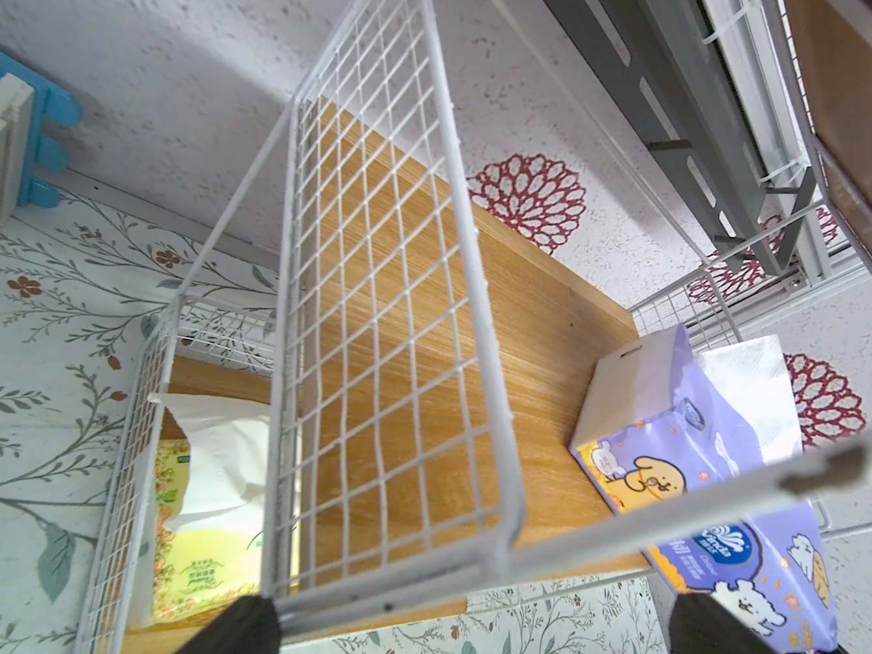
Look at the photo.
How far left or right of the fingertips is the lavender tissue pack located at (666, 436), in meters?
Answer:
0.080m right
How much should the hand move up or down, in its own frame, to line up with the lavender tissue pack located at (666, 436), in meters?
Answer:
0.024m down
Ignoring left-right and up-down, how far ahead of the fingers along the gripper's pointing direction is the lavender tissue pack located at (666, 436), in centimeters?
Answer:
around 9.7cm
